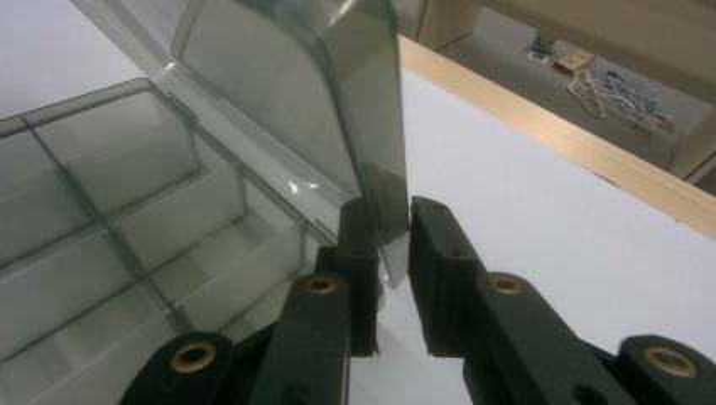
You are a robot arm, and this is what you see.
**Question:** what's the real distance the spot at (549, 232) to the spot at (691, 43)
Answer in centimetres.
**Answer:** 138.2

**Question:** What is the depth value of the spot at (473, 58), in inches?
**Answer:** 73.8

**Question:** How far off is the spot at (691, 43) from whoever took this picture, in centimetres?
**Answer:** 113.9

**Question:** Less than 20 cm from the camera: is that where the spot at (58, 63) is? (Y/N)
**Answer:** N.

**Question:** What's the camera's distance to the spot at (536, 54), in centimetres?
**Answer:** 200.1

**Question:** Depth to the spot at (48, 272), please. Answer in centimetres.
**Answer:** 14.0

